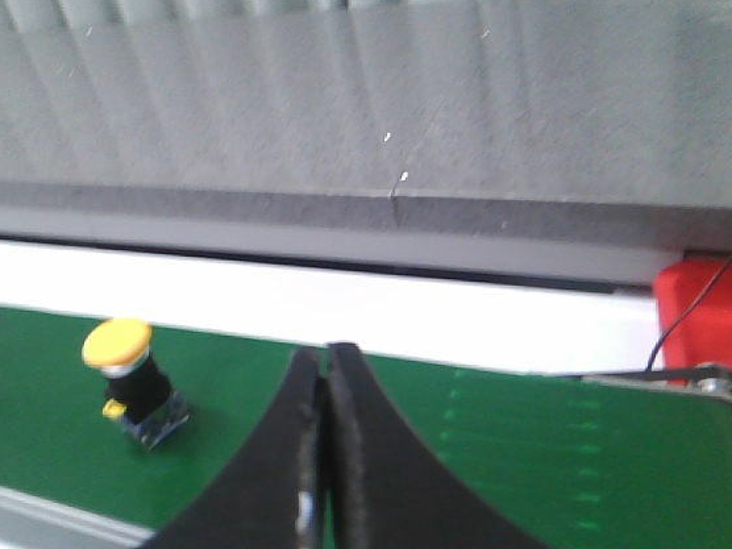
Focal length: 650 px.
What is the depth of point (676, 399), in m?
0.348
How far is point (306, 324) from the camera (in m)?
0.559
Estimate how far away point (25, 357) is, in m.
0.483
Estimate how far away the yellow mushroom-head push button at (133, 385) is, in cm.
39.0
